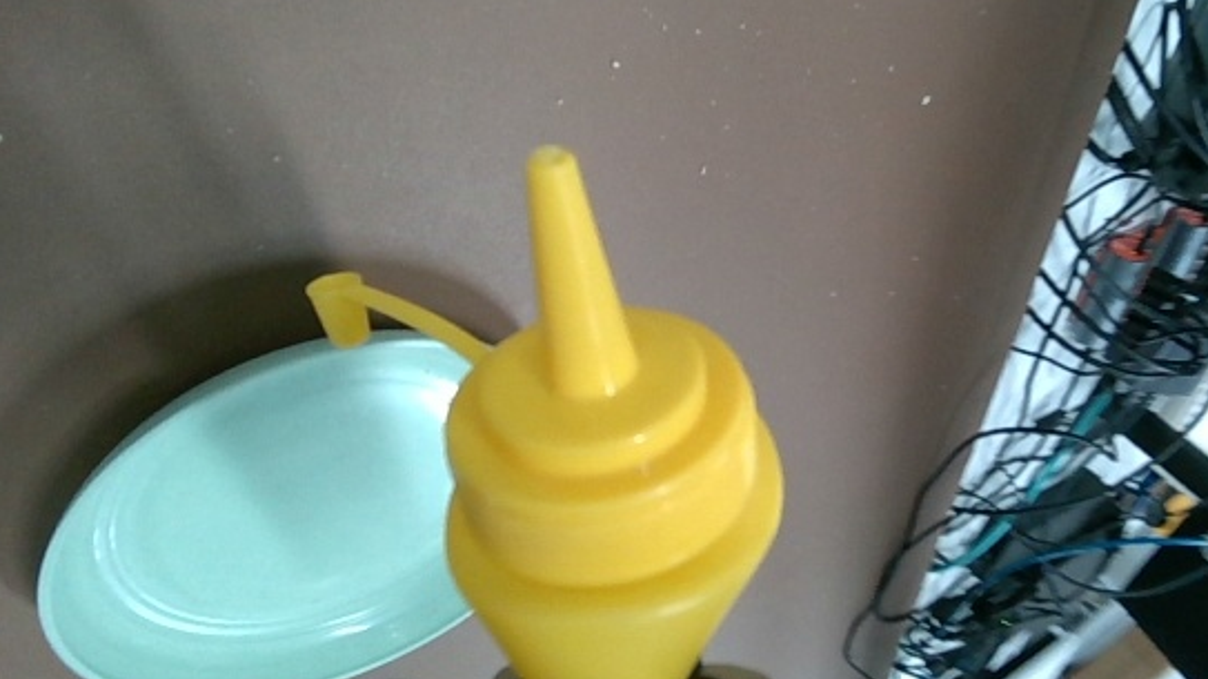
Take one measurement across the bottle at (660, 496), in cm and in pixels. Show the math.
Actual size: about 3.9 cm
Edge pixels: (449, 500), (785, 494)
Size in pixels = sqrt((785 - 449)^2 + (500 - 494)^2) = 336 px
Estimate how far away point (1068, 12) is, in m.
0.43
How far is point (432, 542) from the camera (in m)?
0.40
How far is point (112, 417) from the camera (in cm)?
28.0
